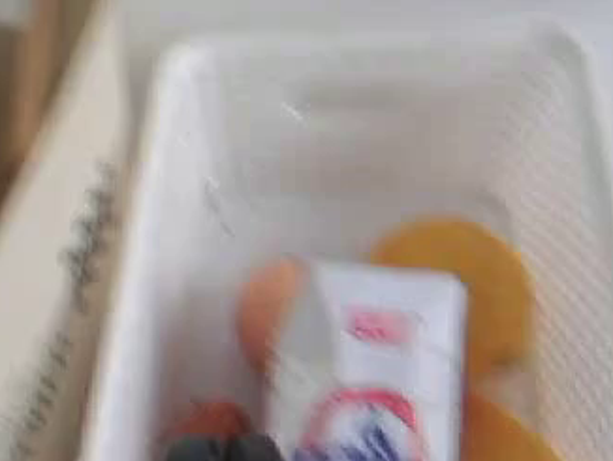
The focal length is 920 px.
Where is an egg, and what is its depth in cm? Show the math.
Location: (271, 290)
Endpoints: (245, 355), (284, 259)
Size in pixels = √((284 - 245)² + (355 - 259)²) = 104 px
Real size ≈ 3.9 cm
Distance from the camera = focal length × real size / size in pixels = 920 × 3.9 / 104 = 34.5 cm
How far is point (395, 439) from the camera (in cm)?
24.1
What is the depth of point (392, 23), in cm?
33.6
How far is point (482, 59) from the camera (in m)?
0.331
